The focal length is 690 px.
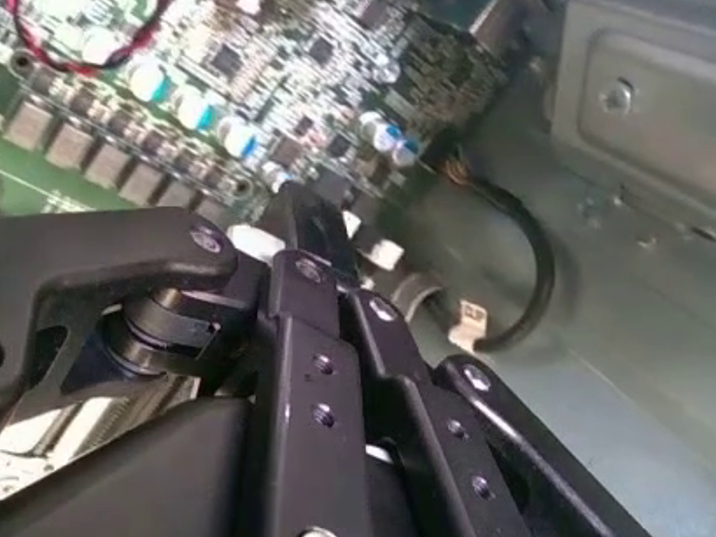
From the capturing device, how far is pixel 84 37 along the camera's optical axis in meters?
0.149

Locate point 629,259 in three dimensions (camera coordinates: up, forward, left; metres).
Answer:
(0.002, 0.174, -0.064)

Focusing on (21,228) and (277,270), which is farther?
(277,270)

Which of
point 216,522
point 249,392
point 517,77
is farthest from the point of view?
point 517,77

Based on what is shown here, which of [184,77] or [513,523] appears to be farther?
[184,77]

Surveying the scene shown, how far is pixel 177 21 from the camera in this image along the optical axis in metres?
0.158

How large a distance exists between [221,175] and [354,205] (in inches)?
1.62

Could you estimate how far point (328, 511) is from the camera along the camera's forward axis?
0.070 metres

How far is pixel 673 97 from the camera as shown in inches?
5.32

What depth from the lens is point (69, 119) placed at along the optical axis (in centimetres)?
15.6

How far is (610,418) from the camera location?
169 millimetres

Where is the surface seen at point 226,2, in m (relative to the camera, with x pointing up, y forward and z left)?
(0.063, 0.160, 0.031)

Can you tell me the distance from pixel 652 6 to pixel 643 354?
7.7 cm

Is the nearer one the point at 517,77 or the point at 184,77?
the point at 184,77

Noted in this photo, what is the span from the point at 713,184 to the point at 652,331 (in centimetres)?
4.5

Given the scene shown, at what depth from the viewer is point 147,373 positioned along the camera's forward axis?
105mm

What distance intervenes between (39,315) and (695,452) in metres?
0.135

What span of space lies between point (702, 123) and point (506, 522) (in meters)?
0.086

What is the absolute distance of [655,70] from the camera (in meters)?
0.137

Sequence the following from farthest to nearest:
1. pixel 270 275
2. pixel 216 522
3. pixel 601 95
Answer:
pixel 601 95 → pixel 270 275 → pixel 216 522

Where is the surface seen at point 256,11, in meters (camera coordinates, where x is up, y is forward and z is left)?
(0.059, 0.155, 0.023)

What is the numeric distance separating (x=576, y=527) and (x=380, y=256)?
0.114m

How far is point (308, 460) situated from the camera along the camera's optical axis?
75 mm
